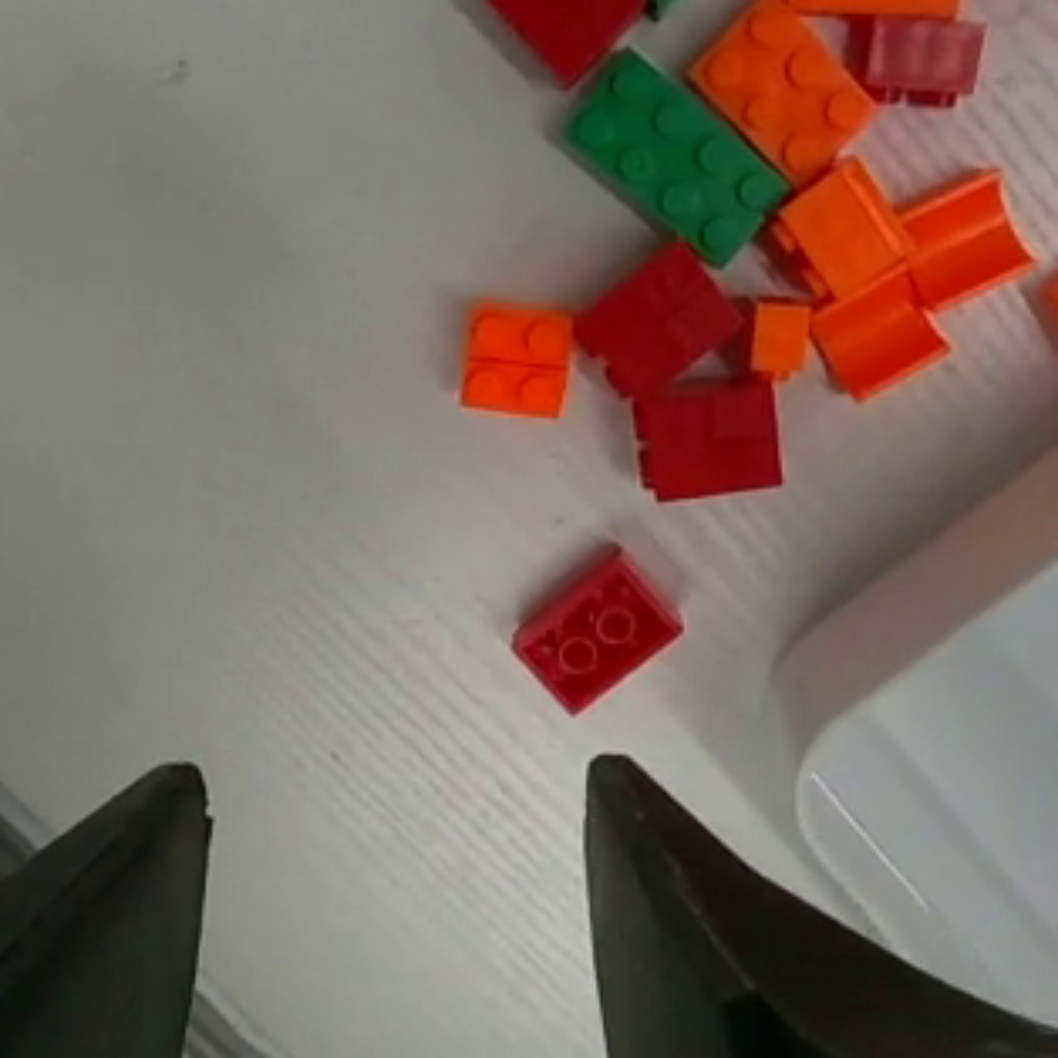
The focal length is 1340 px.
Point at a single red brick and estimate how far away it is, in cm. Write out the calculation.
Pixel: (594, 628)
Edges: (536, 677), (648, 584)
Span in the image = √((648 - 536)² + (677 - 584)²) = 146 px
Real span ≈ 2.4 cm
Distance from the camera = focal length × real span / span in the image = 1340 × 2.4 / 146 = 22.0 cm
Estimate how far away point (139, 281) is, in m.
0.22
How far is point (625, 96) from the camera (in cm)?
19.1
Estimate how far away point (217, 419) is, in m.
0.22
